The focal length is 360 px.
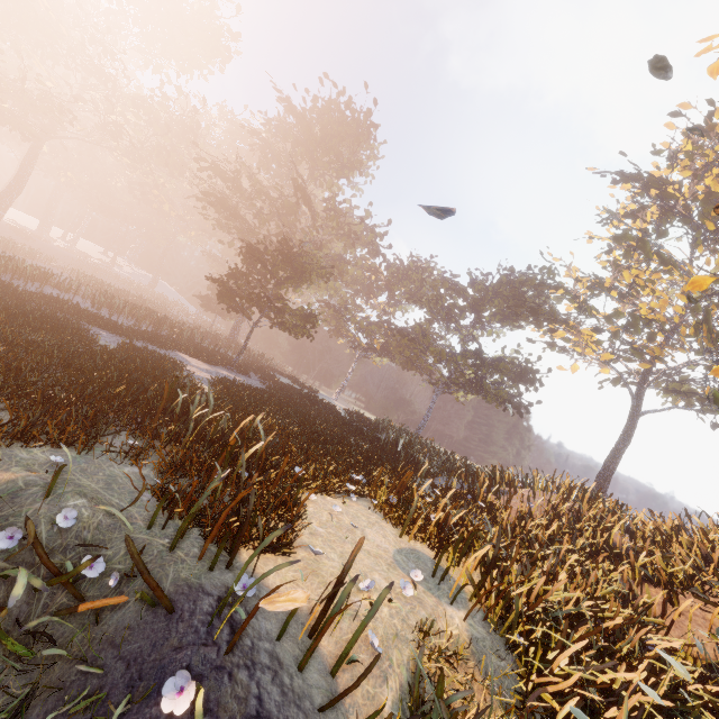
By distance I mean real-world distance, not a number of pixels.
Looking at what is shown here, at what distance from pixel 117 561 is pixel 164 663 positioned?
1401 mm

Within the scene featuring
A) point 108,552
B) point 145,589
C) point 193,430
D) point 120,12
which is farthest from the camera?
point 120,12

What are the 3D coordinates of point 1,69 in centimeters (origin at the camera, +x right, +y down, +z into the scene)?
(-3468, -2815, 3484)

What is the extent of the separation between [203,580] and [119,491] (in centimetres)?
192

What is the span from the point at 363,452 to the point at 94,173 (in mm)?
65108

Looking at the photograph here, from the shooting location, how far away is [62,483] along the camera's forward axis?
14.9 feet

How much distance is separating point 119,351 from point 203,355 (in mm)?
9560

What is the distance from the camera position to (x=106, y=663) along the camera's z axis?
10.9 ft

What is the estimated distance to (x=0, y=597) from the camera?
11.2 ft

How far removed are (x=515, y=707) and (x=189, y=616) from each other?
178 inches

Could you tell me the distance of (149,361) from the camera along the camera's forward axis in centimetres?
1212

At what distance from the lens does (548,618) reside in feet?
21.2

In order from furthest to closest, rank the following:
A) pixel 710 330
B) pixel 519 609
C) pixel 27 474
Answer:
1. pixel 710 330
2. pixel 519 609
3. pixel 27 474

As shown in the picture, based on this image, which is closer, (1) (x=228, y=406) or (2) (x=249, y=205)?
(1) (x=228, y=406)

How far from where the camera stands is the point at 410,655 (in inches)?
184

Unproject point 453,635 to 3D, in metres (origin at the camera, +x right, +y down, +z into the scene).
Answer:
(1.45, 4.26, 5.55)

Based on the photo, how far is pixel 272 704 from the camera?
10.3 ft

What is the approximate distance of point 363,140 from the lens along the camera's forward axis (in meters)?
34.8

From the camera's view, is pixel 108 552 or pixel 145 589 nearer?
pixel 145 589

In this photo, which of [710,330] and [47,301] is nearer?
[47,301]

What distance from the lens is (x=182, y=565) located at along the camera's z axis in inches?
162

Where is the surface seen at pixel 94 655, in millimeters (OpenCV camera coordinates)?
(-2474, 2768, 3361)

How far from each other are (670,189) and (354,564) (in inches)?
1360
